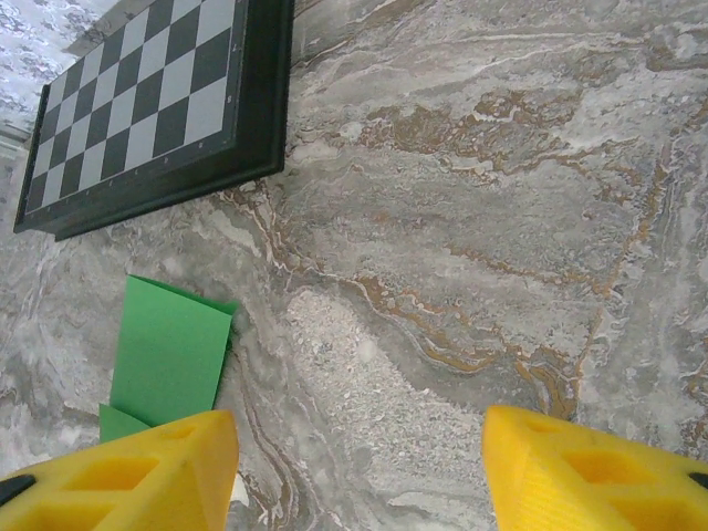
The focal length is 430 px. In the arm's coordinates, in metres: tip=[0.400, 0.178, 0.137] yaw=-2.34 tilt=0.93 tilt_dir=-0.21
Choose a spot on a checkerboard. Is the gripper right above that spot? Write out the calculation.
Checkerboard: pixel (143, 100)
Spot straight below the gripper: (516, 413)
Error right in the image ≈ -0.252 m
Error up in the image ≈ 0.243 m
Image right, in the arm's axes = (cos(yaw), sin(yaw)) = (cos(-2.34), sin(-2.34)) = (-0.696, -0.718)
Image up, in the arm's axes = (-sin(yaw), cos(yaw)) = (0.718, -0.696)
Move = error right · image right + error up · image up = -0.252 · (-0.696, -0.718) + 0.243 · (0.718, -0.696) = (0.350, 0.012) m
New position = tip + move = (0.400, 0.178) + (0.350, 0.012) = (0.750, 0.190) m
Distance to move = √(0.350² + 0.012²) = 0.350 m
Lined up (within 0.02 m)? 0.350 ≥ 0.02, so no
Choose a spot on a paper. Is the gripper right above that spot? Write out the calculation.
Paper: pixel (168, 351)
Spot straight below the gripper: (516, 413)
Error right in the image ≈ -0.237 m
Error up in the image ≈ 0.042 m
Image right, in the arm's axes = (cos(yaw), sin(yaw)) = (cos(-2.34), sin(-2.34)) = (-0.696, -0.718)
Image up, in the arm's axes = (-sin(yaw), cos(yaw)) = (0.718, -0.696)
Move = error right · image right + error up · image up = -0.237 · (-0.696, -0.718) + 0.042 · (0.718, -0.696) = (0.195, 0.141) m
New position = tip + move = (0.400, 0.178) + (0.195, 0.141) = (0.595, 0.319) m
Distance to move = √(0.195² + 0.141²) = 0.241 m
Lined up (within 0.02 m)? 0.241 ≥ 0.02, so no
